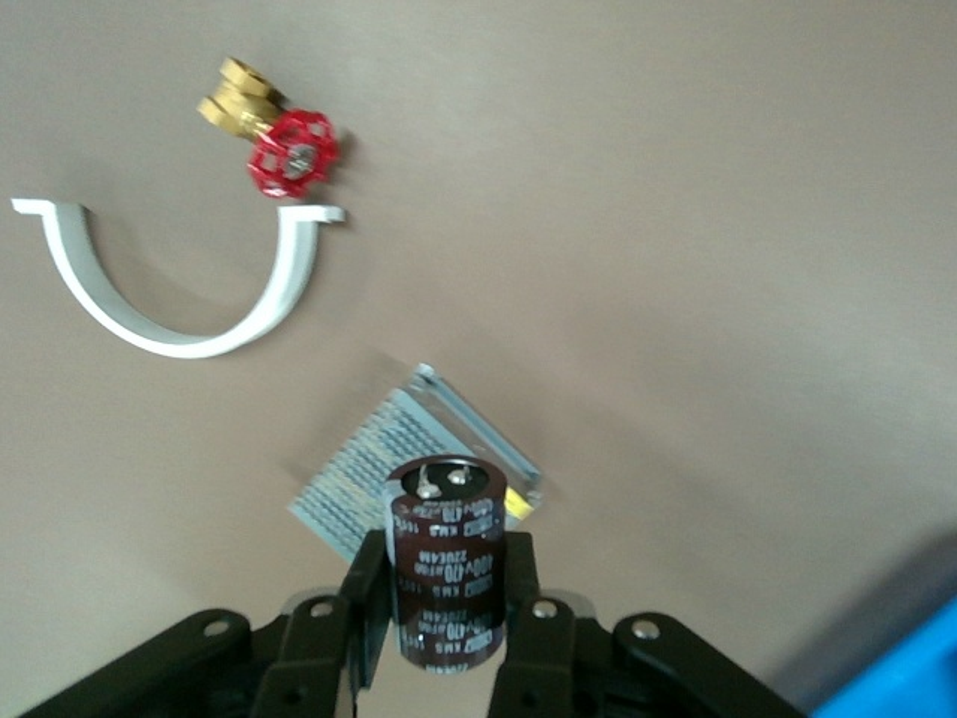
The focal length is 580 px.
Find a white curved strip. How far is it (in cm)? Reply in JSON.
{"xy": [65, 220], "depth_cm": 34.9}
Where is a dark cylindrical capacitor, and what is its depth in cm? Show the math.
Location: (443, 500)
Endpoints: (445, 455), (445, 672)
Apparent size = 672 - 455 = 217 px
Physical size ≈ 5.2 cm
Distance = focal length * physical size / apparent size = 580 * 5.2 / 217 = 13.9 cm
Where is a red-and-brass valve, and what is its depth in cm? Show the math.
Location: (293, 141)
Endpoints: (205, 97), (326, 175)
Apparent size = sqrt((326 - 205)^2 + (175 - 97)^2) = 144 px
Physical size ≈ 7.5 cm
Distance = focal length * physical size / apparent size = 580 * 7.5 / 144 = 30.2 cm
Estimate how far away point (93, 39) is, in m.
0.332
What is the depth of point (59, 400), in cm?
40.0
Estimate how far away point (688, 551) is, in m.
0.356
